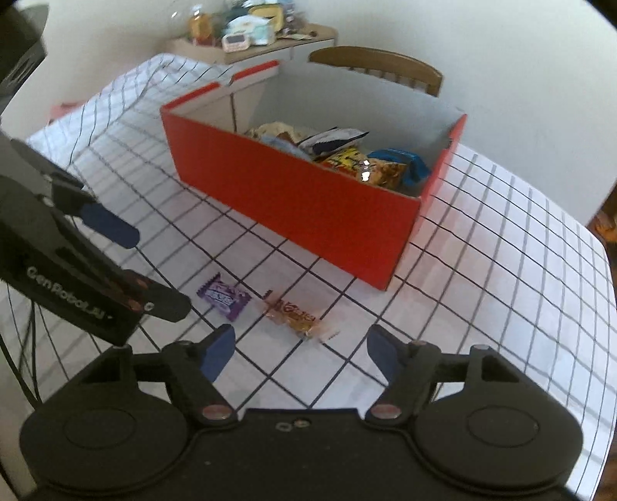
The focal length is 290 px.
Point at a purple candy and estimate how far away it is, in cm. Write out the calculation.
Pixel: (226, 298)
Opposite edges: (207, 282), (242, 310)
Span in the image = √((242 − 207)² + (310 − 282)²) = 45 px
Physical span ≈ 3.8 cm
Distance from the camera = focal length × physical span / span in the image = 290 × 3.8 / 45 = 24.5 cm
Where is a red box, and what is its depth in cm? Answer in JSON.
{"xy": [358, 227], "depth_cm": 20.2}
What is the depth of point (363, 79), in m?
0.310
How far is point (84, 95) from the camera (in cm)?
57.3
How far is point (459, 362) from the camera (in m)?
0.077
